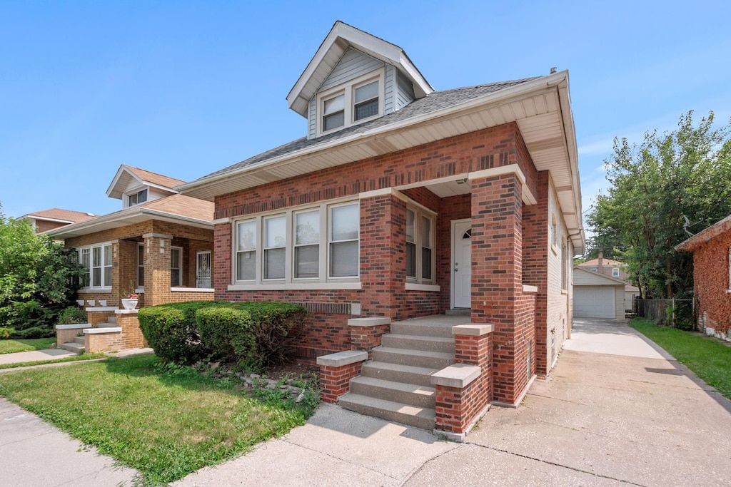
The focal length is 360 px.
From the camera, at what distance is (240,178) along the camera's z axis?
7711 mm

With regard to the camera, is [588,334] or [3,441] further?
[588,334]

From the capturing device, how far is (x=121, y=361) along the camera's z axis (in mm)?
7980

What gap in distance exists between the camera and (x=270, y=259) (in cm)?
812

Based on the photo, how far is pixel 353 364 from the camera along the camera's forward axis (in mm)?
5297

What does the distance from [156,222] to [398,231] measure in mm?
8359

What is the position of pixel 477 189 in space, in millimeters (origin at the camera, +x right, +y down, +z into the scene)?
(1691, -821, 5414)

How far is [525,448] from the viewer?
12.3ft

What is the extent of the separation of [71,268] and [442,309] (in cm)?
1453

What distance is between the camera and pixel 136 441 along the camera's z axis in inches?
149

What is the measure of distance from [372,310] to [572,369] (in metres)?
4.64

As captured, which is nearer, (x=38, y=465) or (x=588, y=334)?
(x=38, y=465)

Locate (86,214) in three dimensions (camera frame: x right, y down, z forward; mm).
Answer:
(-19477, -2040, 24922)

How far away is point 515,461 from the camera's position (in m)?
3.48

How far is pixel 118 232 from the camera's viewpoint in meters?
12.3

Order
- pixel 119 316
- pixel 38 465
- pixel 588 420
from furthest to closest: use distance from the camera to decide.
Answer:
pixel 119 316 → pixel 588 420 → pixel 38 465

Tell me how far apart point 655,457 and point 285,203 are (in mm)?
6859

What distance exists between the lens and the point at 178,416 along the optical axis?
447 cm

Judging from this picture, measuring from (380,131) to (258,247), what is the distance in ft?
13.5

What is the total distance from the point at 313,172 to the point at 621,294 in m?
26.3

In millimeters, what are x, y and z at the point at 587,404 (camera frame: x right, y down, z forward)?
(3210, 2337, 5180)

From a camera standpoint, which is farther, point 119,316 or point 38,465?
point 119,316

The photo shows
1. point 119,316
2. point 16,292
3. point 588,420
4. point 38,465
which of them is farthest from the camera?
point 16,292
